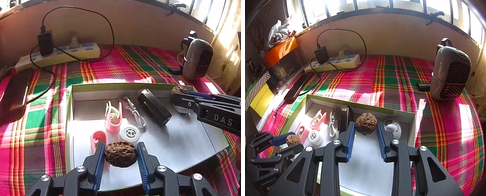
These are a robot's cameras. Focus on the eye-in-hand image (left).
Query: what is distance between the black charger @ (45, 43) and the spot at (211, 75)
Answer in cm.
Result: 85.0
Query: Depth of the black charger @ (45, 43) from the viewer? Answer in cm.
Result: 26.0
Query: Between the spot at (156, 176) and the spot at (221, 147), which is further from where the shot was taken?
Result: spot at (221, 147)
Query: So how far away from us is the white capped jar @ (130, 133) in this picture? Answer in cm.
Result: 14.5
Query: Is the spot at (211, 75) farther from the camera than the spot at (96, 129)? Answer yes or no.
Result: yes
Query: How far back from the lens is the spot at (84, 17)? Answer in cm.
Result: 33.5
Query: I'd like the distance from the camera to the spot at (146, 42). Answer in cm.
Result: 47.4
